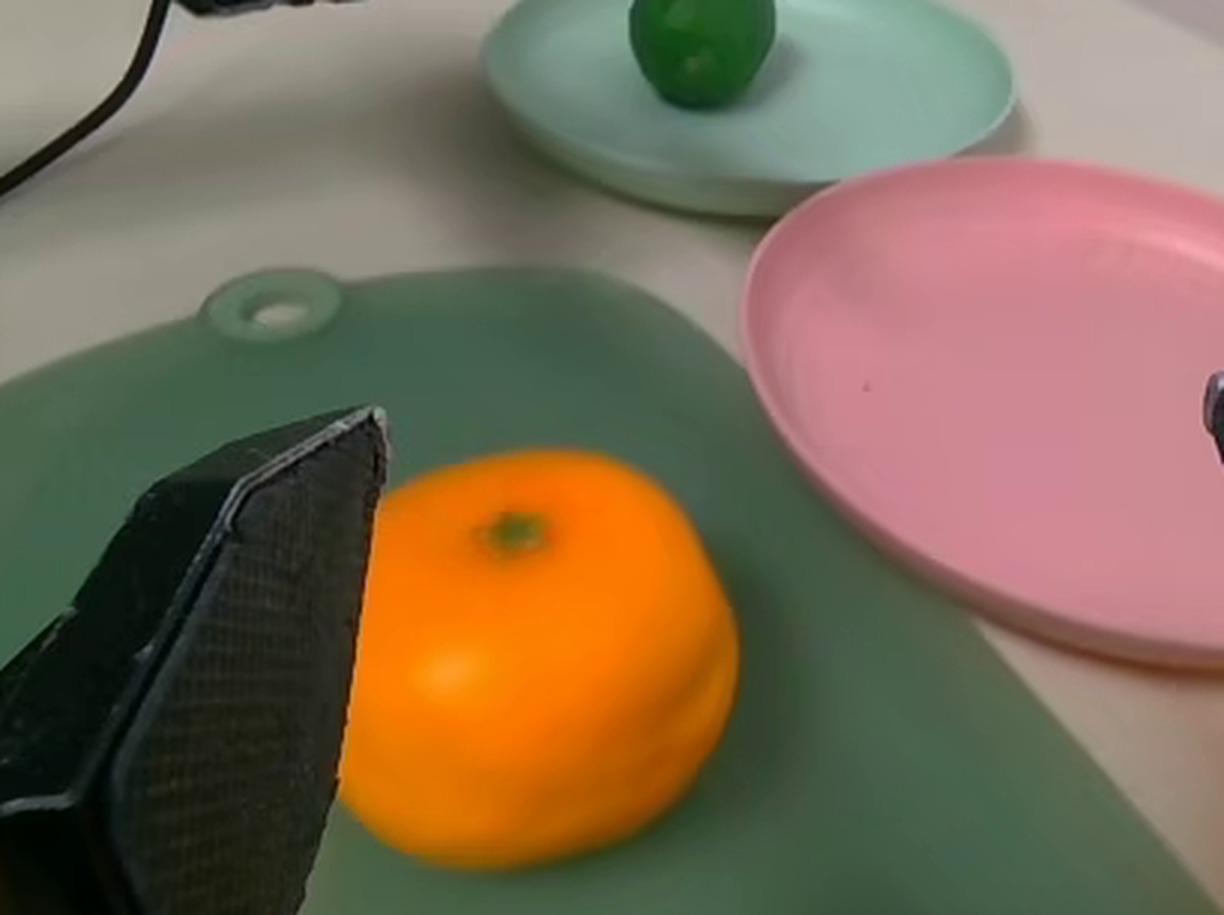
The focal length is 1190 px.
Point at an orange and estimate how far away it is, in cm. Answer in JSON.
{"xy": [549, 638], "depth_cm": 17.9}
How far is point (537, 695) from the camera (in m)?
0.177
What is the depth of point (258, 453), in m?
0.084
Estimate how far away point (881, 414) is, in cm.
30.4
